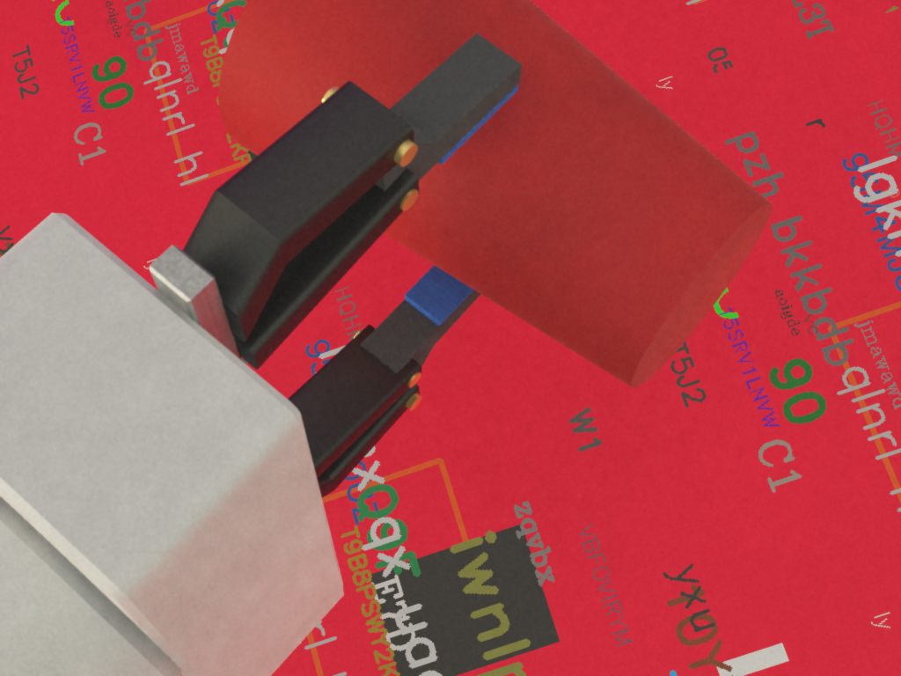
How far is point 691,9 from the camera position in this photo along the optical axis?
1.364ft

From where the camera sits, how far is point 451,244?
27.3 centimetres

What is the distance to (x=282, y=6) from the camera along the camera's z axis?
10.65 inches

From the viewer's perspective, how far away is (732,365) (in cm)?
38.4

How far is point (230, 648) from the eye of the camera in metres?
0.252

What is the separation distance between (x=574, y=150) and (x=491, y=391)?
0.146m

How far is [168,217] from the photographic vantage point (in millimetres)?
425

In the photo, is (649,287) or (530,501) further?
(530,501)

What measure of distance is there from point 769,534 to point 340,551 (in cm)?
12.7

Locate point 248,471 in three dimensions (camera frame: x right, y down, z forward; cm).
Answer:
(-3.1, 2.1, 19.8)

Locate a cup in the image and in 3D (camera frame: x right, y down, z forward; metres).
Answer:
(533, 181), at (0.017, -0.032, 0.259)

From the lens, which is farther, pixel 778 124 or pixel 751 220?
pixel 778 124

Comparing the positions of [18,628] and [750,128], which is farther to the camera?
[750,128]

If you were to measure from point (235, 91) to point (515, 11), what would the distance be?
0.209 ft

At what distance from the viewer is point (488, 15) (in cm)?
26.9

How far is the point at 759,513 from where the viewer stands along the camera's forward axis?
1.222 ft

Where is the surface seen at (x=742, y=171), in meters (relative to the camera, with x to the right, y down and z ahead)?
(0.091, -0.052, 0.399)

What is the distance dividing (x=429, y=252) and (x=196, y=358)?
0.290ft
